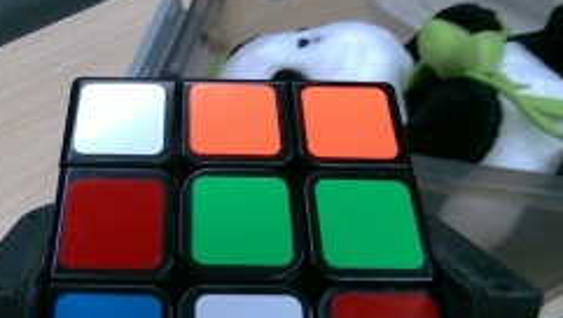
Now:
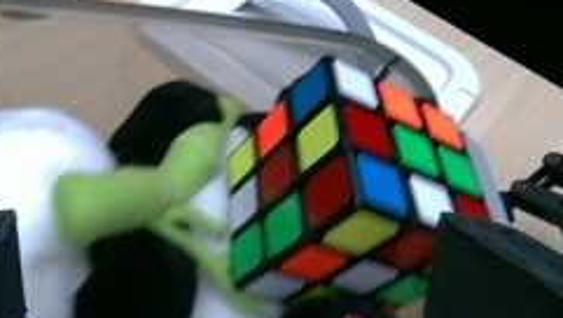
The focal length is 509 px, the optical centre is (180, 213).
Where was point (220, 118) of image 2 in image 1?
[500, 28]
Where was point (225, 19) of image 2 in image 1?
out of view
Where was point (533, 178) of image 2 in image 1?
out of view
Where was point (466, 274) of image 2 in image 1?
on the gripper
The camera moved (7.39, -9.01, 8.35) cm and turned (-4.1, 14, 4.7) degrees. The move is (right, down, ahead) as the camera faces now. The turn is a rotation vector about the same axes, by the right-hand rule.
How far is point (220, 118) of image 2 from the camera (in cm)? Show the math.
In image 1: (500, 28)
Lens distortion: small
With the camera's turn undone = (500, 28) rotated by (4.1, -14, -4.7) degrees = (338, -11)
Parallax in y = -11 - 118 = -129 px
Pixels from centre = -11 - 213 = -224 px
Depth = (focal length * move down - pixels from centre * move ahead) / parallax = (509 * (-9.01) - (-224) * 8.35) / (-129) = (-4586.09 - (-1870.4)) / (-129) = -2715.69 / (-129) = 21.1 cm
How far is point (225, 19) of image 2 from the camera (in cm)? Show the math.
In image 1: out of view, so can't triangulate
Depth ~ 20.8 cm
